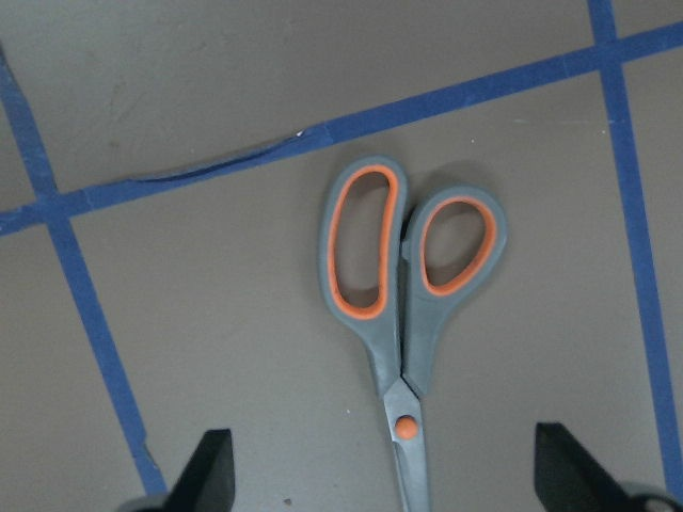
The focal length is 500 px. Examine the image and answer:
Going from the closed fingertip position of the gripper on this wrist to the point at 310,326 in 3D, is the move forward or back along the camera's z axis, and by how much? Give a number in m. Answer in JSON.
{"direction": "forward", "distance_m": 0.055}

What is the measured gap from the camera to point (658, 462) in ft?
0.769

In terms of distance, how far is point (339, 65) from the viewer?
0.198m

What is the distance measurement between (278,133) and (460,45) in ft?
0.267

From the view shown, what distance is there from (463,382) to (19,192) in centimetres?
20.4

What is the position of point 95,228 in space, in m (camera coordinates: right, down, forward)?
(-0.102, -0.012, 0.203)

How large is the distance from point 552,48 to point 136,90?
168mm

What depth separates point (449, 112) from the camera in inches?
7.99

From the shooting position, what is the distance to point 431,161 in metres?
0.206

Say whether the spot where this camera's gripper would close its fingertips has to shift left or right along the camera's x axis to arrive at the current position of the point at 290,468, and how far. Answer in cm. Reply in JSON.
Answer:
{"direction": "left", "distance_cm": 3.6}

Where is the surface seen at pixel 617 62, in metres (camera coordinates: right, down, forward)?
(0.113, -0.081, 0.203)

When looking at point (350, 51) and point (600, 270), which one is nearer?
point (350, 51)

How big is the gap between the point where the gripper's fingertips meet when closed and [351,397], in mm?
62

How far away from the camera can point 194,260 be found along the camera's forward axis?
208 mm

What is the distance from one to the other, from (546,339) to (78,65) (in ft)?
0.743

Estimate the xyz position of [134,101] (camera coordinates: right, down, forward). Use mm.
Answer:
(-82, -62, 196)

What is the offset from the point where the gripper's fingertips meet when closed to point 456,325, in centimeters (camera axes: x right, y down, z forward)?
(3.8, -2.8, 5.8)

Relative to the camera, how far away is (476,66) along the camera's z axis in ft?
0.657

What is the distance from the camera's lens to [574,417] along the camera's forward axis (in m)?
0.228

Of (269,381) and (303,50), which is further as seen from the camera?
(269,381)

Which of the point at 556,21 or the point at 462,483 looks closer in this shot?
the point at 556,21

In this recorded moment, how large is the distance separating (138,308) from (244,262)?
0.049m

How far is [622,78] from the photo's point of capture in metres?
0.204

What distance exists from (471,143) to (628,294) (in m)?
0.099

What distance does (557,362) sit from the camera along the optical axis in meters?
0.224
